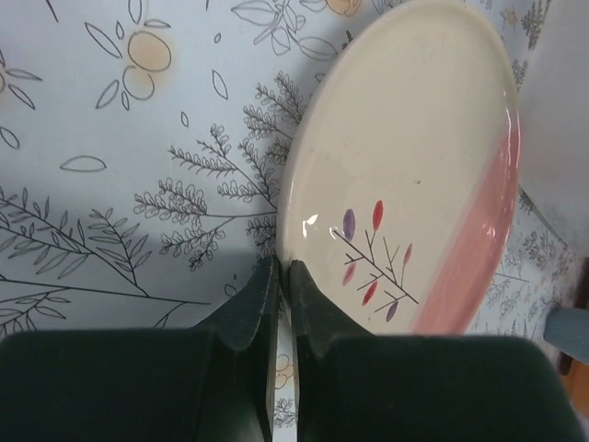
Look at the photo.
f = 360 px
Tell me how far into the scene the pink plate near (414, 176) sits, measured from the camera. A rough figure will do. ~185 millimeters
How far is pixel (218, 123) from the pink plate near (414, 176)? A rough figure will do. ~108 millimeters
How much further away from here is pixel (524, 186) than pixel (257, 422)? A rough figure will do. ~196 millimeters
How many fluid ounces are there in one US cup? 8 fluid ounces
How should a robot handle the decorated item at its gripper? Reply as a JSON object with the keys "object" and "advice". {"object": "plate", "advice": "Grip the rim firmly but gently, move slowly, and set it down softly on a flat surface."}
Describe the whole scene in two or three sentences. The view looks down past two dark gripper fingers towards a cream plate with a pink section and a painted sprig of coloured leaves. Beneath it is a pale surface printed with dark leafy branches and orange round shapes. Part of a plain whitish object shows at the upper right, and a blue-grey object is at the right edge.
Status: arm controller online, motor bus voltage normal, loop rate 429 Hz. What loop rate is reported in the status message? 429 Hz
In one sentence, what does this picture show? A dark gripper is at the rim of a cream and pink plate decorated with a leafy sprig, above a surface printed with plants.
